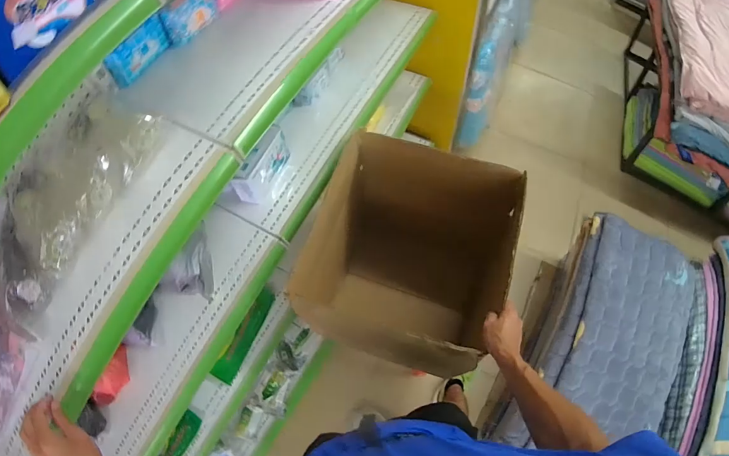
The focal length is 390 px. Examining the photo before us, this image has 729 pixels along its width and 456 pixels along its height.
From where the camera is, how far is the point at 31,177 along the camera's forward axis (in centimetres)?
48.1

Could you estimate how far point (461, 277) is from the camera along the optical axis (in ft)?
4.302

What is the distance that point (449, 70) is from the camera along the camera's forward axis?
139.1 centimetres

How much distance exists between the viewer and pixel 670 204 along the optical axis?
6.567ft

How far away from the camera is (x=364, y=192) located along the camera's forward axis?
1.206m

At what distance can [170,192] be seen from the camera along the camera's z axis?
493 millimetres

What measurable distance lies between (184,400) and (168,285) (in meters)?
0.251

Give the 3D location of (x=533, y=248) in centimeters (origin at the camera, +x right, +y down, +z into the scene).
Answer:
(85.2, 11.8, 183.0)

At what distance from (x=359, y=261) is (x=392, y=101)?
605 mm

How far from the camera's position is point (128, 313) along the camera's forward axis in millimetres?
435

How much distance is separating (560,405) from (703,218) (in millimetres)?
2578

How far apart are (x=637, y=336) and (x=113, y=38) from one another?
4.723 feet

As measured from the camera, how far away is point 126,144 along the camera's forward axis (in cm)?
46.3

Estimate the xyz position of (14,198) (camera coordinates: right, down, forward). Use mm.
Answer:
(-573, -29, 441)

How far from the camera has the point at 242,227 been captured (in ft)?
2.730

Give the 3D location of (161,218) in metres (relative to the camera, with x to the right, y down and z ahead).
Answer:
(-0.274, -0.007, 0.475)
